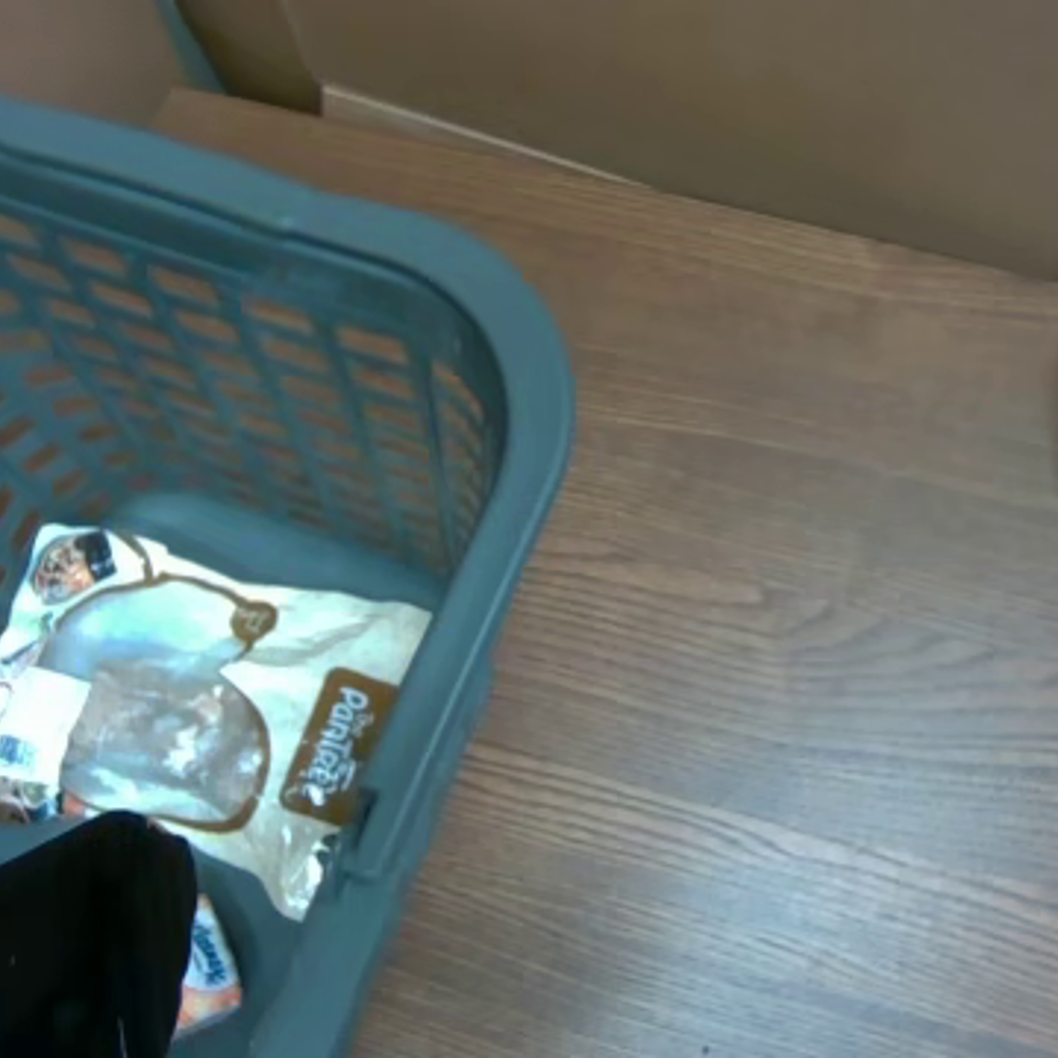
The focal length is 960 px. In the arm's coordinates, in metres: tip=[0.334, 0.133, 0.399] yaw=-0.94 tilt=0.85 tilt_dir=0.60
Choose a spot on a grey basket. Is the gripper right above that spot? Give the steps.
Grey basket: pixel (39, 321)
Spot straight below the gripper: (582, 912)
Error right in the picture ≈ -0.222 m
Error up in the picture ≈ 0.212 m
Picture right, in the arm's axes = (cos(yaw), sin(yaw)) = (cos(-0.94), sin(-0.94)) = (0.590, -0.808)
Picture up, in the arm's axes = (-sin(yaw), cos(yaw)) = (0.808, 0.590)
Move = error right * picture right + error up * picture up = -0.222 * (0.590, -0.808) + 0.212 * (0.808, 0.590) = (0.040, 0.304) m
Goal = tip + move = (0.334, 0.133) + (0.040, 0.304) = (0.374, 0.437) m
Length of the move = sqrt(0.040^2 + 0.304^2) = 0.307 m
Lined up (within 0.02 m)? 0.307 >= 0.02, so no
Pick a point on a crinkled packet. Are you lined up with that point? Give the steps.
Crinkled packet: pixel (183, 692)
Spot straight below the gripper: (582, 912)
Error right in the picture ≈ -0.191 m
Error up in the picture ≈ 0.094 m
Picture right, in the arm's axes = (cos(yaw), sin(yaw)) = (cos(-0.94), sin(-0.94)) = (0.590, -0.808)
Picture up, in the arm's axes = (-sin(yaw), cos(yaw)) = (0.808, 0.590)
Move = error right * picture right + error up * picture up = -0.191 * (0.590, -0.808) + 0.094 * (0.808, 0.590) = (-0.037, 0.210) m
Goal = tip + move = (0.334, 0.133) + (-0.037, 0.210) = (0.297, 0.343) m
Length of the move = sqrt((-0.037)^2 + 0.210^2) = 0.213 m
Lined up (within 0.02 m)? 0.213 >= 0.02, so no
